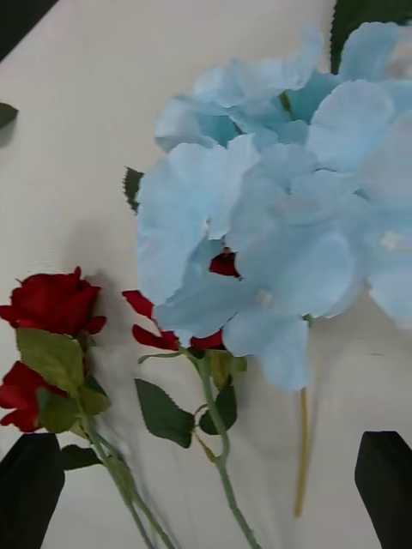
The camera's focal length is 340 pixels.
Is the blue flower located at x=275, y=214 nearer the camera than the point at x=64, y=401 is? True or false?
=> True
in the picture how much farther away the point at x=91, y=162 is than the point at x=332, y=482
In cm, please.
=> 7.7 cm
Is the point at x=204, y=327 in excess of 5.3 cm from the lens? True or false?
=> True
